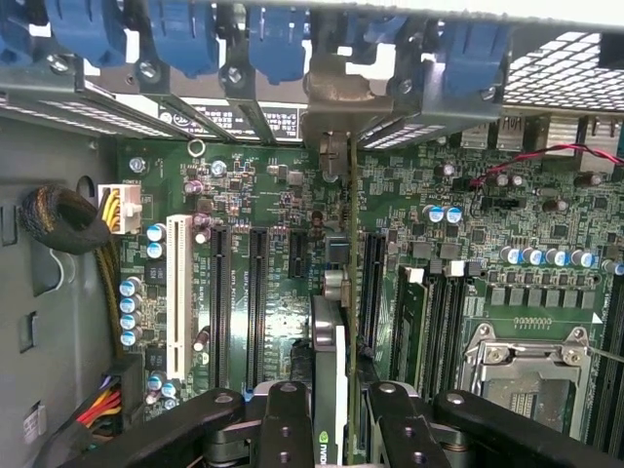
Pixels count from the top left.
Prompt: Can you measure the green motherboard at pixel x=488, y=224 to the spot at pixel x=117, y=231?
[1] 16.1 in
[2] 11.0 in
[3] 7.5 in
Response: 3

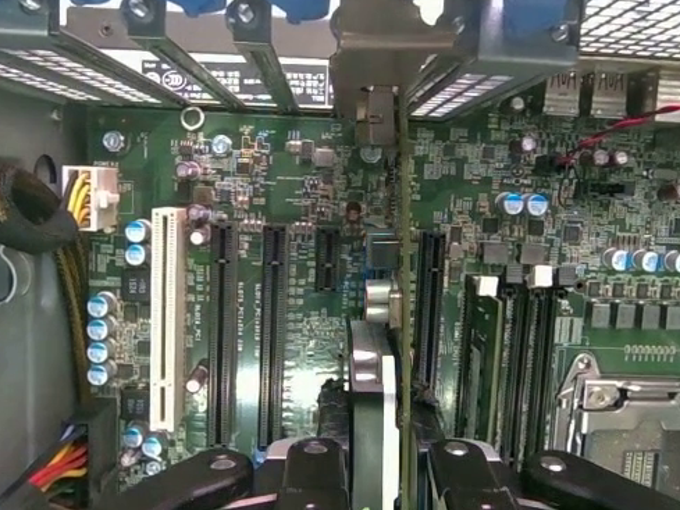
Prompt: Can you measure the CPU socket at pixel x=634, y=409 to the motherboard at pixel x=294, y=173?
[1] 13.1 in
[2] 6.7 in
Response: 2

